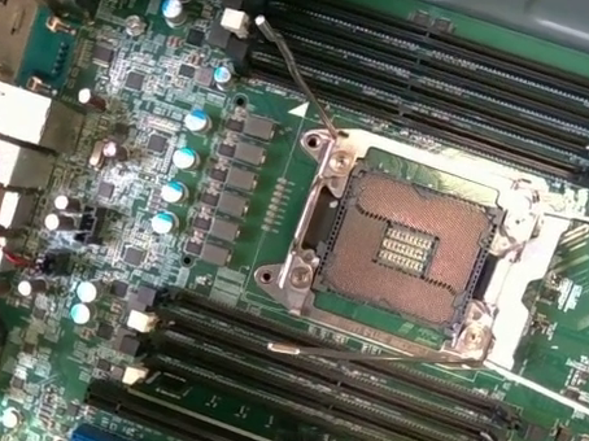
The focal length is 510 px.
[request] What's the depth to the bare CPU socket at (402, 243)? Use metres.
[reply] 0.202 metres from the camera.
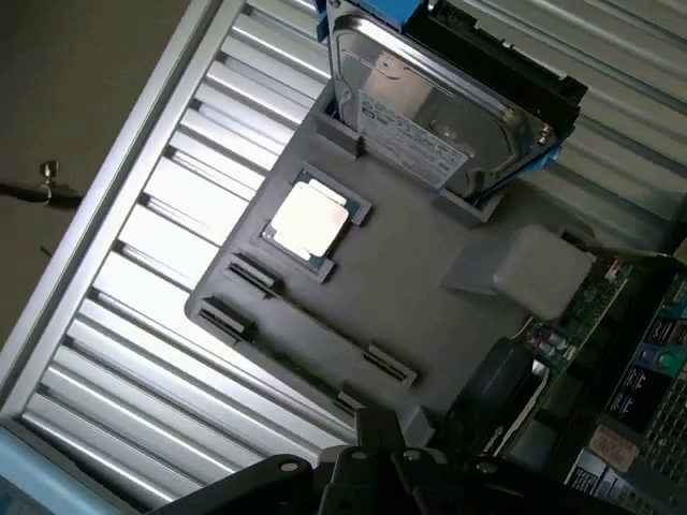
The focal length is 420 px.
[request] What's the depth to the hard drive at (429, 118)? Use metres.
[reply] 0.185 metres from the camera.
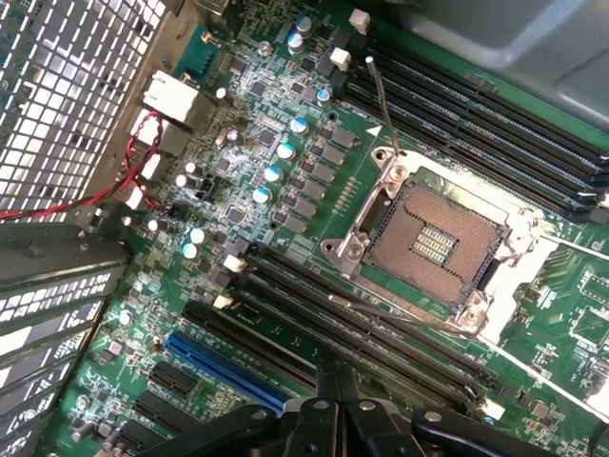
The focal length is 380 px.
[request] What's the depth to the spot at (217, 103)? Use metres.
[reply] 0.206 metres from the camera.
